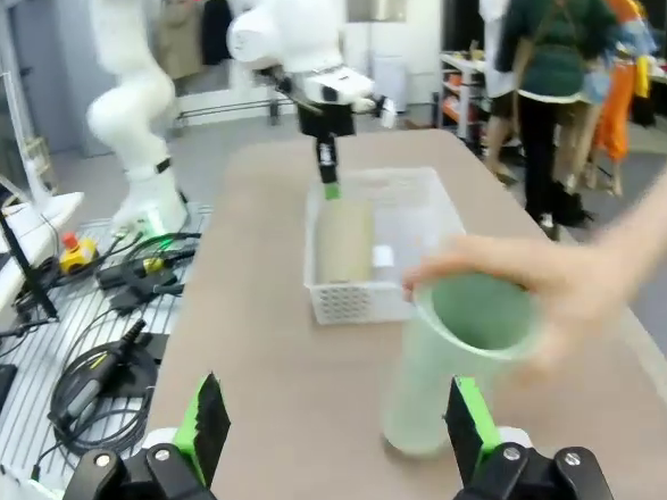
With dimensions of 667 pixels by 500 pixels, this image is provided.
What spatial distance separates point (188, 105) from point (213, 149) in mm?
946

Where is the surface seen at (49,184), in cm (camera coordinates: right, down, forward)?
(-248.1, -58.9, 299.4)

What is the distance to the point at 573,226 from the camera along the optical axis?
216.4 cm

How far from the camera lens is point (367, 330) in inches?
19.70

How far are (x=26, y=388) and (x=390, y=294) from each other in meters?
0.69

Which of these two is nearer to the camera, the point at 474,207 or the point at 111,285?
the point at 474,207

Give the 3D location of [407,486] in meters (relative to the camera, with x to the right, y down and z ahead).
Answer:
(0.068, 0.215, 0.330)

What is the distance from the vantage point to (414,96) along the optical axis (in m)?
4.10

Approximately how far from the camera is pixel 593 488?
68 mm

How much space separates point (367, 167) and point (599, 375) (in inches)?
25.05

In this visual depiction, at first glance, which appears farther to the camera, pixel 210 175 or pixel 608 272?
pixel 210 175

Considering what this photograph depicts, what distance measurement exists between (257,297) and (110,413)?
32.2cm

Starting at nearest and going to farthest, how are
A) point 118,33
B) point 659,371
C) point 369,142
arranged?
point 118,33 < point 369,142 < point 659,371

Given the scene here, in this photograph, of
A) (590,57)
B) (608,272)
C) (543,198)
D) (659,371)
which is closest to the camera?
(608,272)

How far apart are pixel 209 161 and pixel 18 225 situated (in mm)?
2309

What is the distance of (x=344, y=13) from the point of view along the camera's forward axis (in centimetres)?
359.3

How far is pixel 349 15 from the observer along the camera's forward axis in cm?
360.8

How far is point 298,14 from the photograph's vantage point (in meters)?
0.49

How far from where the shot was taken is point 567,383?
1.315 ft

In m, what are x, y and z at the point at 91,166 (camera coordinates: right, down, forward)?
(-2.440, -0.858, 3.632)

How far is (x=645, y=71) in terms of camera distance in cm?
190.3

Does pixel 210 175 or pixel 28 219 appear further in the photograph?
pixel 210 175

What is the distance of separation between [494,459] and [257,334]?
44.4cm
